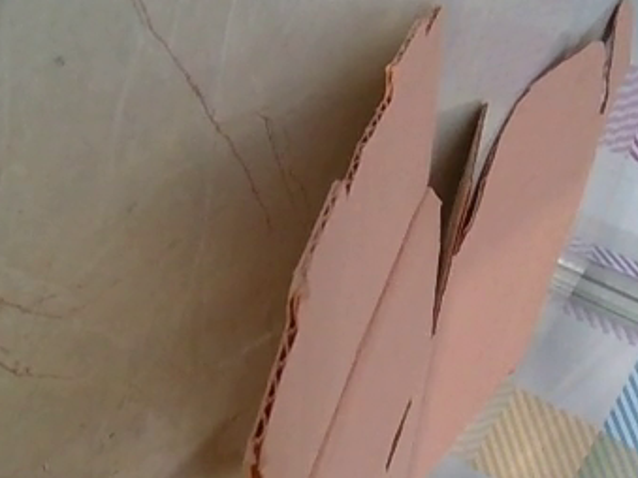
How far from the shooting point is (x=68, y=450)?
0.091m

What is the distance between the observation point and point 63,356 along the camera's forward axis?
0.270 feet

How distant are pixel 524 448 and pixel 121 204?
0.635m

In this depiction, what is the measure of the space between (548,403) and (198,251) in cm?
63.1

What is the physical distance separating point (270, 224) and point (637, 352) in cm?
65.3

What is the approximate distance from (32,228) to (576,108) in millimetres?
234

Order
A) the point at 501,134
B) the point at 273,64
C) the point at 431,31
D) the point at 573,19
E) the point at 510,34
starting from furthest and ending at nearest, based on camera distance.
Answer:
the point at 573,19 → the point at 501,134 → the point at 510,34 → the point at 431,31 → the point at 273,64

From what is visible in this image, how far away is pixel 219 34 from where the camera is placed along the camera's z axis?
8.3 cm

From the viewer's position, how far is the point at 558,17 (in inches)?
8.07

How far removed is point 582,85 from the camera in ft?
0.857

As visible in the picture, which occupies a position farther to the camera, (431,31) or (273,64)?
(431,31)

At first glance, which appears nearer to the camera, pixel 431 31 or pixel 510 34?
pixel 431 31

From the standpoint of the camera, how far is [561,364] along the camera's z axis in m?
0.688

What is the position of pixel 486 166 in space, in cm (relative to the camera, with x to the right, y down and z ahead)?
(4.3, -1.8, 19.9)

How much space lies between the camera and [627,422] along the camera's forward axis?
0.654 meters

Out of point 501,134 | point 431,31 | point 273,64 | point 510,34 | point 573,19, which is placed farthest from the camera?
point 573,19

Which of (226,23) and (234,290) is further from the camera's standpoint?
(234,290)

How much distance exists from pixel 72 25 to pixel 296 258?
2.70 inches

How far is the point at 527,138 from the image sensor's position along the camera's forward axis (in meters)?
0.224

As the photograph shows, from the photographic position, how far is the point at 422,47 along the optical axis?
124 mm

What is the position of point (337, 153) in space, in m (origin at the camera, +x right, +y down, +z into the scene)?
(0.003, -0.014, 0.123)

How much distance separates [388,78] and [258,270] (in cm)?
3.5

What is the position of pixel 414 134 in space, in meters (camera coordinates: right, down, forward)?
(0.016, -0.018, 0.132)
